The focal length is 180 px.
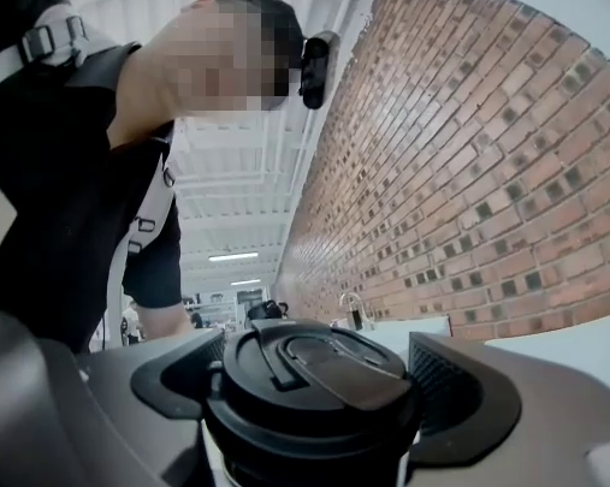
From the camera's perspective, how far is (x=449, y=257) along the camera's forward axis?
0.538 meters

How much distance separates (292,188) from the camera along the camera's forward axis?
230.8 cm

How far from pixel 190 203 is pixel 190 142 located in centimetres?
128.8

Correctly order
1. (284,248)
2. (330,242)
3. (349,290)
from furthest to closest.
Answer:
(284,248) > (330,242) > (349,290)

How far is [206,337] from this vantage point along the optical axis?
0.292 ft

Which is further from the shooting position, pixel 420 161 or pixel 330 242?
pixel 330 242

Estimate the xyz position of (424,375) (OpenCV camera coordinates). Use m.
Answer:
(0.063, 0.071, 0.073)

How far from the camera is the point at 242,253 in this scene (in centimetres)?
443.4

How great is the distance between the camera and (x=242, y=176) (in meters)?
2.285

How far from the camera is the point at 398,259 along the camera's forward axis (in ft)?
2.603

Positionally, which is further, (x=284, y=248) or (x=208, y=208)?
(x=284, y=248)

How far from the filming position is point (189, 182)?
2.069 metres

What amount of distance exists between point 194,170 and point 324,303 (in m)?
2.271

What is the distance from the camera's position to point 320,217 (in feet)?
5.717

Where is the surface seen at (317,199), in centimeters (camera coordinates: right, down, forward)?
(11.8, -44.6, 178.6)

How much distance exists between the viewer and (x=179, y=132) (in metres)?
1.465

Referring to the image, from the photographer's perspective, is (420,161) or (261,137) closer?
(420,161)

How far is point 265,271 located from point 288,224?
8.655ft

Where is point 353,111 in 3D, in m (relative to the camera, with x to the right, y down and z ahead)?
(0.302, -0.858, 1.005)

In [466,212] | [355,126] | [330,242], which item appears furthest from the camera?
[330,242]

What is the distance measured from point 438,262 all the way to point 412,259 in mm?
134

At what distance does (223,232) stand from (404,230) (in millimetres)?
3636

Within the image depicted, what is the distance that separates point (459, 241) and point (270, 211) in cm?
317.6
